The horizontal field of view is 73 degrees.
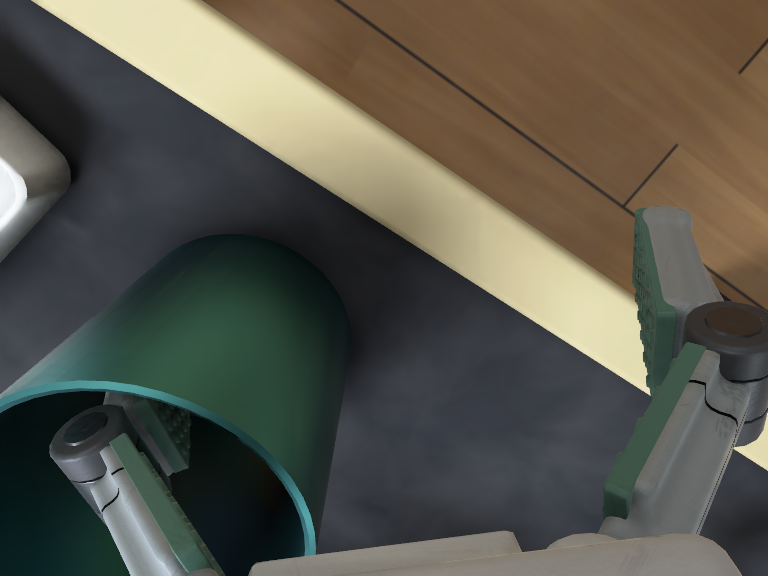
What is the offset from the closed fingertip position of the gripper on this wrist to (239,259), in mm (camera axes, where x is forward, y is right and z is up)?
(20, -53, 10)

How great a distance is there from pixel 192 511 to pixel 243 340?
0.287 ft

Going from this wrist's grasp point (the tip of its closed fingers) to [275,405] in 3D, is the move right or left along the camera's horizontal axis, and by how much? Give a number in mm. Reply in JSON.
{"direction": "left", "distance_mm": 30}

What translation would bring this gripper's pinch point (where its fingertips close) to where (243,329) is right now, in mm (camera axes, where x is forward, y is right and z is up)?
(-16, -42, -11)

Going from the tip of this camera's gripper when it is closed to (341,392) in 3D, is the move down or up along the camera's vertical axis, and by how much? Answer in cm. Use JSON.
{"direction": "down", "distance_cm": 3.6}

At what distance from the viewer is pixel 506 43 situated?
820mm

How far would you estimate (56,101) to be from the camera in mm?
183

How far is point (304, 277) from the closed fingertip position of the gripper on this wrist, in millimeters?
46

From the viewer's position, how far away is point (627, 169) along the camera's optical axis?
0.892m

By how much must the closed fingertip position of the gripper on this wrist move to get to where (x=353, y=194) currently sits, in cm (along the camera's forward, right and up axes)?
(2.7, -1.4, 3.3)

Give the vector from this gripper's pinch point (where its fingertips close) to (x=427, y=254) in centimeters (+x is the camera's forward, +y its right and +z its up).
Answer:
(4.4, 1.3, 1.3)

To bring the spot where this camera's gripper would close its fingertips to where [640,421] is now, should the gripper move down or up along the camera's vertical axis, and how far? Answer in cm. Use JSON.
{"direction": "down", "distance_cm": 2.1}

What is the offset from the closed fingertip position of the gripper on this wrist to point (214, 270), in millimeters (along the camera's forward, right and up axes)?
(9, -58, 6)

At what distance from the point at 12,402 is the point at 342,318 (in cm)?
11.2

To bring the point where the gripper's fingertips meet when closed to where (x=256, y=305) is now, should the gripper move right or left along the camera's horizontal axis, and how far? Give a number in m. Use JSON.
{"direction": "left", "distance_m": 0.041}

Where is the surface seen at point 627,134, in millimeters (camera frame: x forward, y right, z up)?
(869, 406, 256)

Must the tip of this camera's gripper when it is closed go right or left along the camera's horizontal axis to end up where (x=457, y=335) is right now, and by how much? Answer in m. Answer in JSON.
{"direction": "right", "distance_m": 0.027}

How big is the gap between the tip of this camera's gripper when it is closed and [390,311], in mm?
55

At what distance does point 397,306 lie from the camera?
0.693 feet
